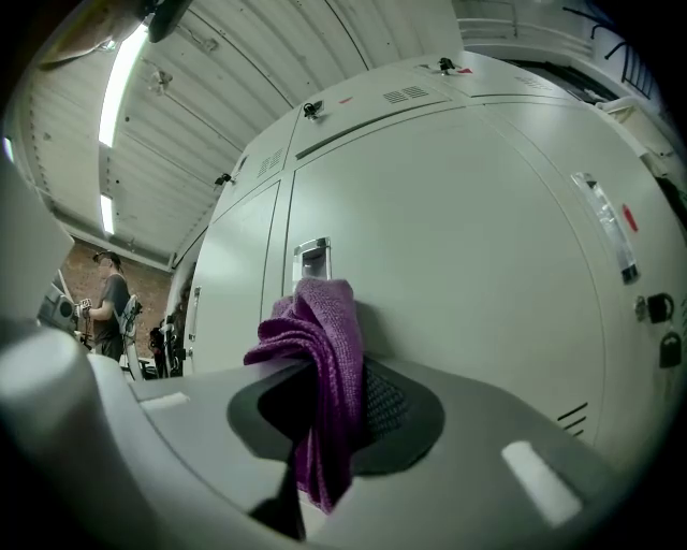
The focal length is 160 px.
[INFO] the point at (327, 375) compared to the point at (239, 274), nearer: the point at (327, 375)
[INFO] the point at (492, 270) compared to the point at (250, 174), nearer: the point at (492, 270)
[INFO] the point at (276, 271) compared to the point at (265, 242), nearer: the point at (276, 271)
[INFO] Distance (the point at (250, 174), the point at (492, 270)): 468 mm
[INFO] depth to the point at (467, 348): 79 mm
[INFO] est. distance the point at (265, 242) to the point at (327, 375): 176 mm
